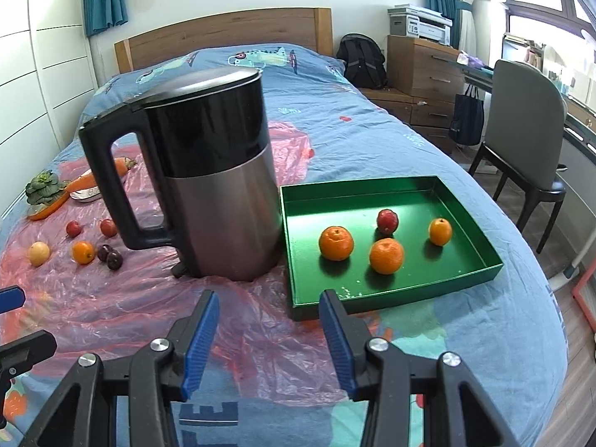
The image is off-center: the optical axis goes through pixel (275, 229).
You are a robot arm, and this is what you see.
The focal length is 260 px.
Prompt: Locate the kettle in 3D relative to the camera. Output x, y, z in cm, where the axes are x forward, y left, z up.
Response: (19.2, 5.5, 8.5)

